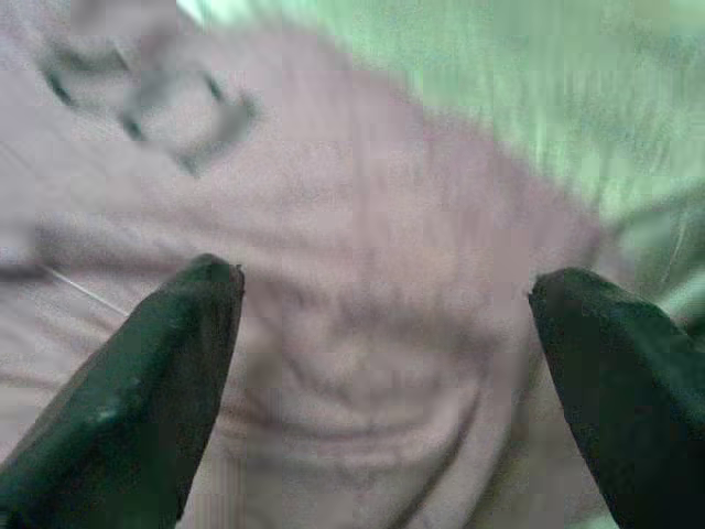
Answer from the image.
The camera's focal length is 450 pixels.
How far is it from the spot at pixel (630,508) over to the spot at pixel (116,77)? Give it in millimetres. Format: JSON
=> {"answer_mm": 283}
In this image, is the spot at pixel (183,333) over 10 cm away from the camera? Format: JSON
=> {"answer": false}
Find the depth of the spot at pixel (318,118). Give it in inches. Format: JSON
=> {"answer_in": 9.6}
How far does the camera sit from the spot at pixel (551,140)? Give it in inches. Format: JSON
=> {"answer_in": 10.4}
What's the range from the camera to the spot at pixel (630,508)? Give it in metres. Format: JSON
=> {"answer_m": 0.069}
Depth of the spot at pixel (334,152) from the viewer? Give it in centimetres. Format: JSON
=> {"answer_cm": 22.2}
